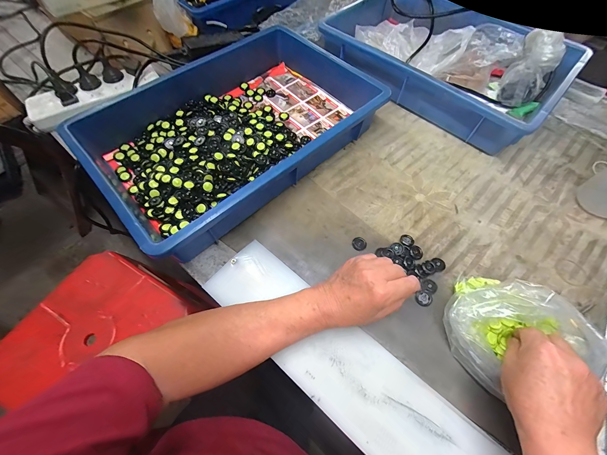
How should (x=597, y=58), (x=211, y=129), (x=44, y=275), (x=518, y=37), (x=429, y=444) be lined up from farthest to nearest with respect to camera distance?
(x=597, y=58)
(x=44, y=275)
(x=518, y=37)
(x=211, y=129)
(x=429, y=444)

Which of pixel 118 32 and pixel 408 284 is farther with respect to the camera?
pixel 118 32

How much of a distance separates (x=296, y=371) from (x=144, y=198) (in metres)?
0.319

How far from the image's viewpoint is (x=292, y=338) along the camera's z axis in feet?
0.894

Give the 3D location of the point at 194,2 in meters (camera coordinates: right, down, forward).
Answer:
(-0.258, -0.534, 0.612)

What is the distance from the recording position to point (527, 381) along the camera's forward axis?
233 mm

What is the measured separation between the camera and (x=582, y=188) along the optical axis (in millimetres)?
413

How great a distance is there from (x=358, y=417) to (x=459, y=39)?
638 millimetres

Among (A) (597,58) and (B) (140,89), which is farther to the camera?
(A) (597,58)

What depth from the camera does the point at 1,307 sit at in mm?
908

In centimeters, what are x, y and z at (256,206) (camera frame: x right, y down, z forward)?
(-6.8, -3.1, 37.5)

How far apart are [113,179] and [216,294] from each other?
262 mm

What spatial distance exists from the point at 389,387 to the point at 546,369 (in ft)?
0.465

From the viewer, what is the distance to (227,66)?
466mm

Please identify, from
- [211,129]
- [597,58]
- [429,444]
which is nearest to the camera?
[429,444]

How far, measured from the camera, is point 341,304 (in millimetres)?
273

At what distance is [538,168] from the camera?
0.439 m

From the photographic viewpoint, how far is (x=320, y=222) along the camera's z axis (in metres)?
0.391

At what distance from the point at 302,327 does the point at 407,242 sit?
19.9cm

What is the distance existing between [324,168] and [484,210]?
26.2cm

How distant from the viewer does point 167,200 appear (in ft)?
1.202

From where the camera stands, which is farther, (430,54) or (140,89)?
(430,54)

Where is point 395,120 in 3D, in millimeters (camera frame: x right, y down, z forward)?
(175, -202, 490)
